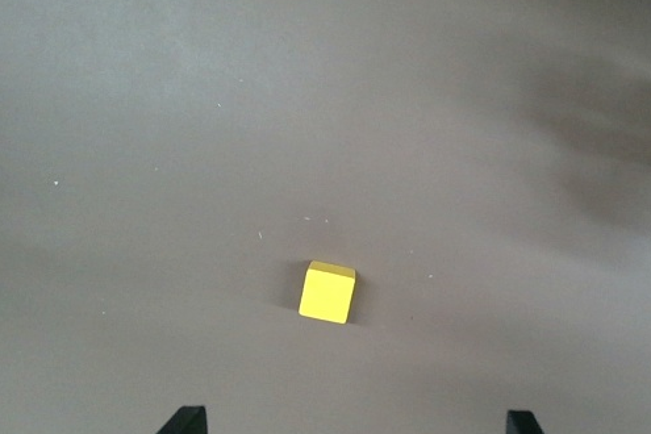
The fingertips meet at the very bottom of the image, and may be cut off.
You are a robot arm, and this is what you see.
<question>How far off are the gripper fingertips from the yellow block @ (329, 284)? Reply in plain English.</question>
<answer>The separation between the fingertips and the yellow block @ (329, 284) measures 360mm.</answer>
